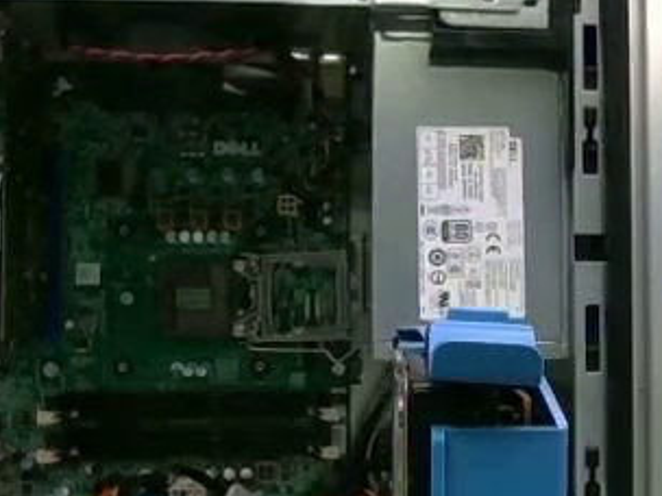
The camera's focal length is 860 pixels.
Input: Camera distance of pixel <264, 290>?
Output: 47.6 centimeters
Input: Camera distance of pixel <512, 1>?
Output: 33.4 centimeters
Input: Camera distance of pixel <157, 366>?
Output: 48.0 centimeters
Input: Camera distance of pixel <25, 186>?
Output: 44.0 centimeters
Input: Camera distance of pixel <549, 25>?
Output: 33.7 centimeters
Input: Camera distance of pixel <184, 346>?
Output: 48.1 centimeters
